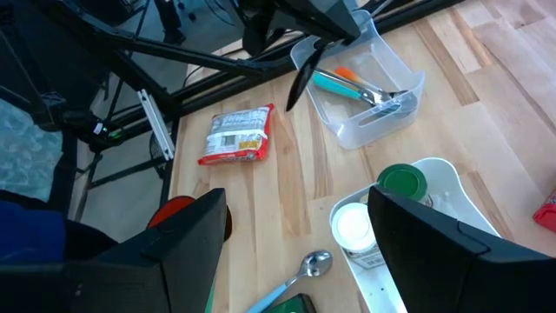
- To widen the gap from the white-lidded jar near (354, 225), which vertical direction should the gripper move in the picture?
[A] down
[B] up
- [B] up
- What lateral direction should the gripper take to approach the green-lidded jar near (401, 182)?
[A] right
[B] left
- [A] right
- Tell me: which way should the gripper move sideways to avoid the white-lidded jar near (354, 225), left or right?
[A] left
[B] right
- [A] left
